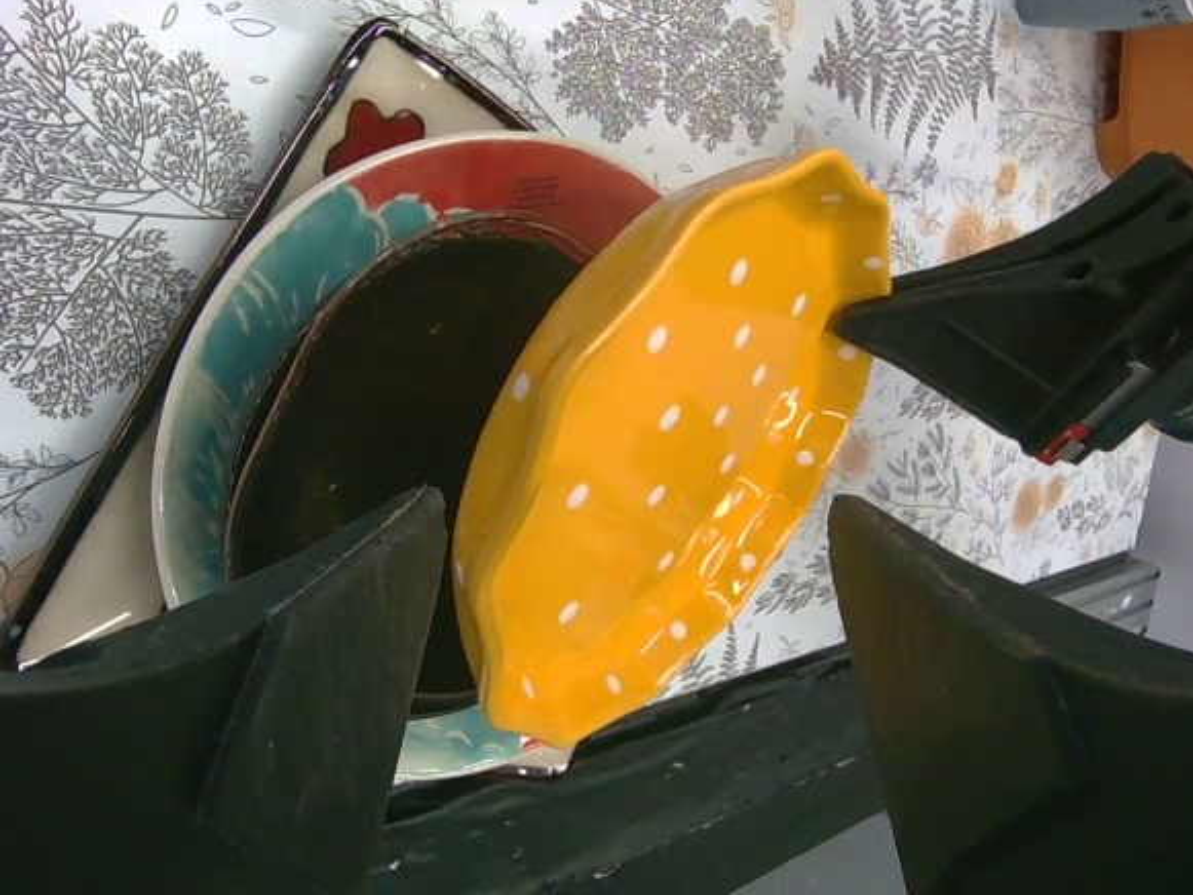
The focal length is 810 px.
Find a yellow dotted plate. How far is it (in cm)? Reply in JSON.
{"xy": [668, 421], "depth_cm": 24.3}
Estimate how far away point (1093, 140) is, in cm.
53.6
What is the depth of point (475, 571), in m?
0.178
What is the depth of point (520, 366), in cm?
18.1
